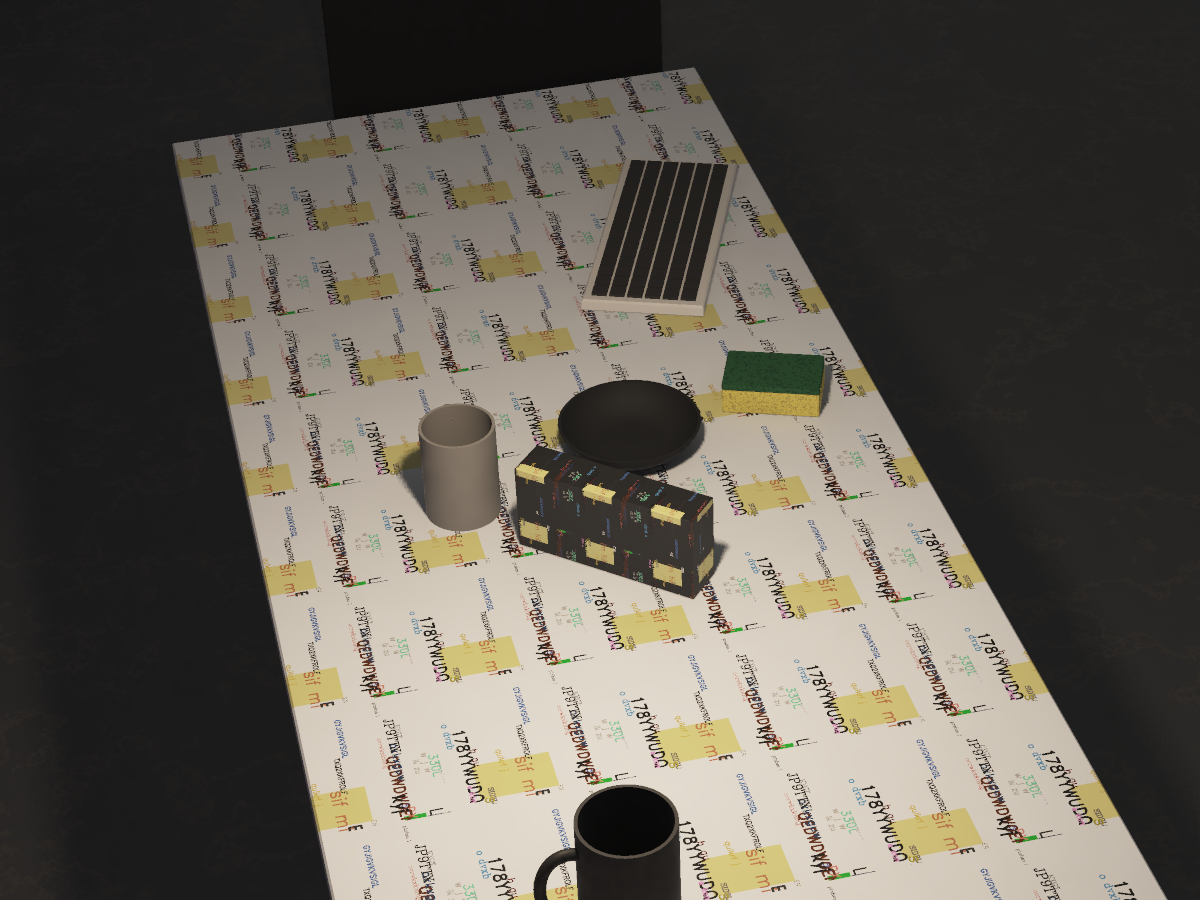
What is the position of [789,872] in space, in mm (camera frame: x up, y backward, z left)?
(-339, -2120, -152)

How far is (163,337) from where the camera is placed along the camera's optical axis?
4134mm

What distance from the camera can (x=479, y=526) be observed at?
2499 millimetres

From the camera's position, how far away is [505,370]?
2.712 m

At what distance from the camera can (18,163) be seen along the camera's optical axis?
15.081 feet

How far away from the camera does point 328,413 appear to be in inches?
104.80

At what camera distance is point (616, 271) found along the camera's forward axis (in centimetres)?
282.6

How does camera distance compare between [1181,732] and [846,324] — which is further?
[846,324]

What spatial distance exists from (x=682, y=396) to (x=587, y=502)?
0.249 meters

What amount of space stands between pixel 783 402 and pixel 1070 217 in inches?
72.15

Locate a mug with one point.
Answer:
(460,467)

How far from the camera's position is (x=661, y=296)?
2788 millimetres

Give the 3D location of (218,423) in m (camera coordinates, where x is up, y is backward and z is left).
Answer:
(0.040, -3.940, 0.569)

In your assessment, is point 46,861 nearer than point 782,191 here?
Yes

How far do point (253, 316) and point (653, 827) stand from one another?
0.957 meters

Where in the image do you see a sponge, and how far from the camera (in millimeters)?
(773, 383), 2617 millimeters

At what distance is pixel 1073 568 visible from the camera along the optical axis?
11.773 feet

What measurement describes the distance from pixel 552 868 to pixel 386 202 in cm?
116.7

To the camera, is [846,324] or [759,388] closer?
[759,388]
